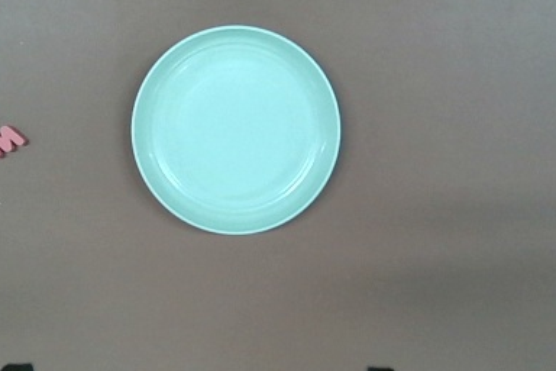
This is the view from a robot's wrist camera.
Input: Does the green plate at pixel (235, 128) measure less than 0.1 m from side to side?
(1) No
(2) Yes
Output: 1
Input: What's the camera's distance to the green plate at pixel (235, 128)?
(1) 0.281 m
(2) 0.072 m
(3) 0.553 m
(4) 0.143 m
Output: 3
